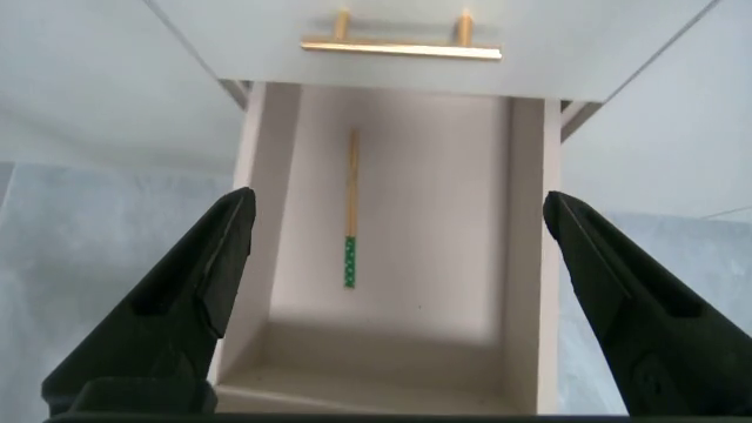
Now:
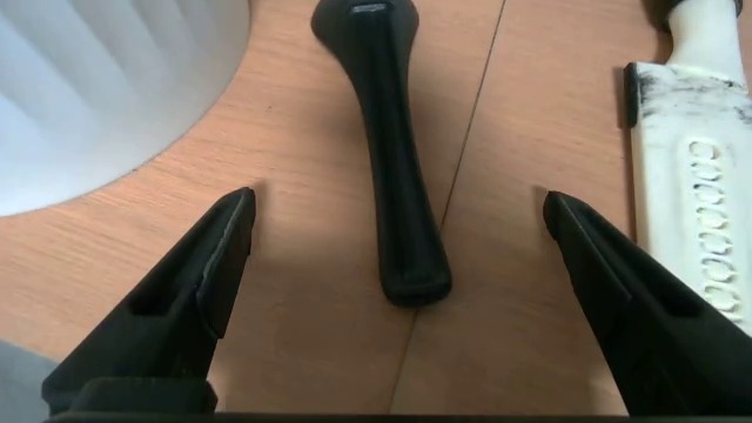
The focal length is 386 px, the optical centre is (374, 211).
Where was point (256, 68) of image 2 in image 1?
out of view
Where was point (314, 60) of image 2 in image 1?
out of view
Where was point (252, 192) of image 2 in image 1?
on the gripper
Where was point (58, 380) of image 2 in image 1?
on the gripper
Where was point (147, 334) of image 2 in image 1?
on the gripper
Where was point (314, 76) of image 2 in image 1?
out of view
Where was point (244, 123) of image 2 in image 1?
out of view
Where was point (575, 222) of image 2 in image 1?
on the gripper
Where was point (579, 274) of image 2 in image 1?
on the gripper
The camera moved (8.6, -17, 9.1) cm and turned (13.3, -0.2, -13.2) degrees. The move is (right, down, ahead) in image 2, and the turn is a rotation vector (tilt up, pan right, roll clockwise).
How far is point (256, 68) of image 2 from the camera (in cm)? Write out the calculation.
In image 1: out of view, so can't triangulate
Depth by eye ≈ 16.9 cm
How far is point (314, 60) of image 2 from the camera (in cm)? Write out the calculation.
In image 1: out of view, so can't triangulate
Depth by eye ≈ 17.0 cm
